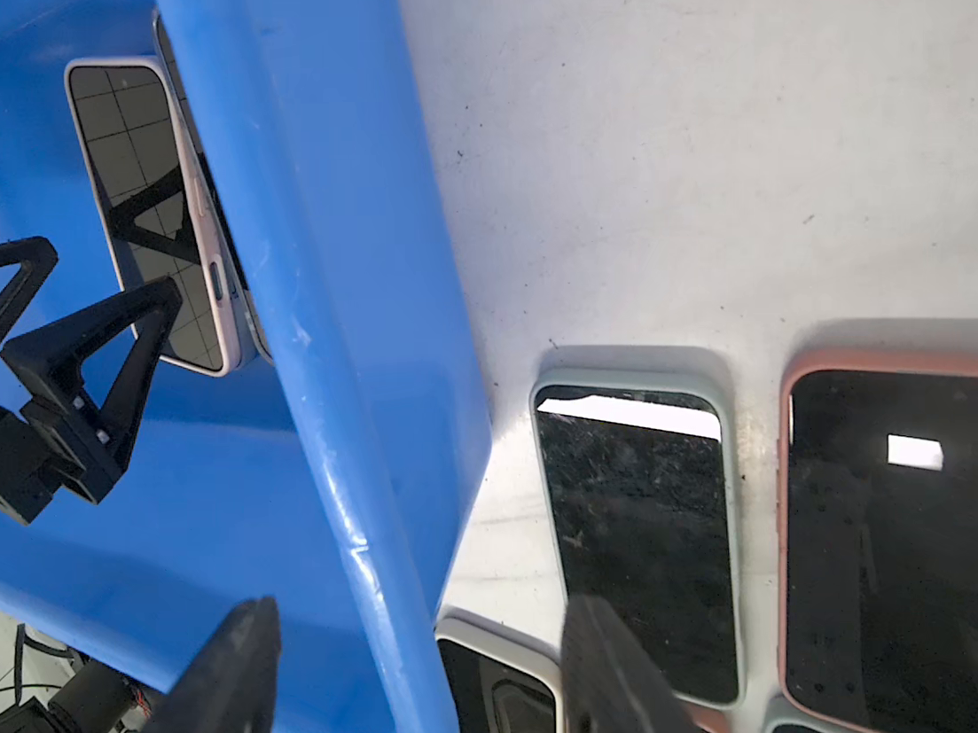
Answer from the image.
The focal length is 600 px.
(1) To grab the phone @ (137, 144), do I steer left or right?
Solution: Confirmed: left.
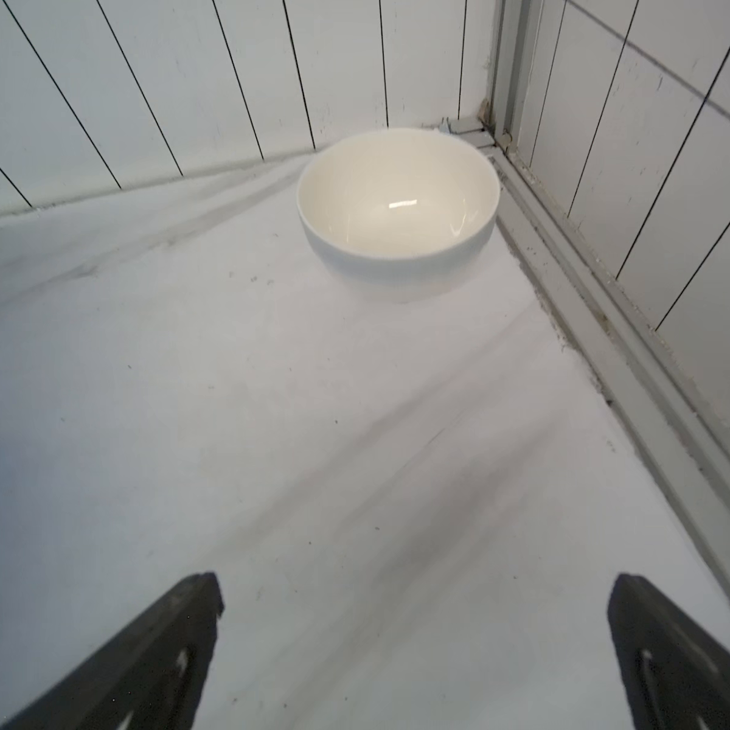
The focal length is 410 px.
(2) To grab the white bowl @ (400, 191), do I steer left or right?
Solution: Confirmed: left.
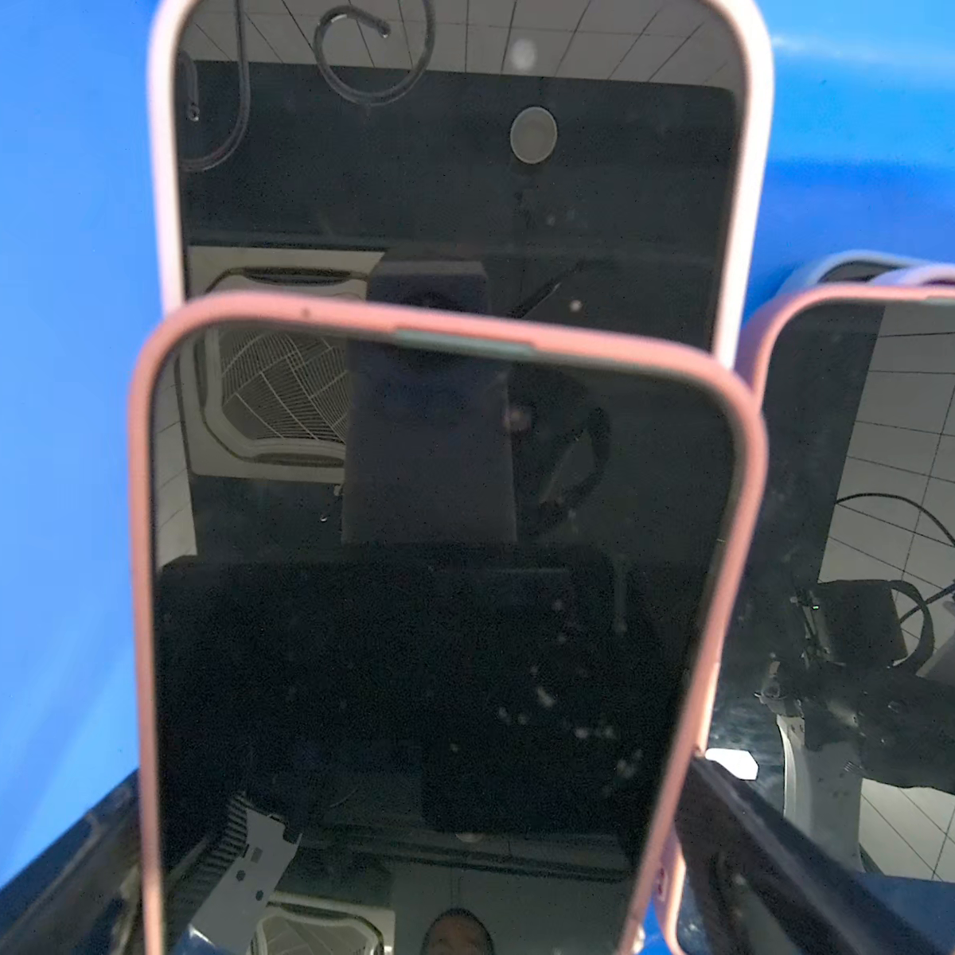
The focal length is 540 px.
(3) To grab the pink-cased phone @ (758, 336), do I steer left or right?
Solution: Confirmed: right.
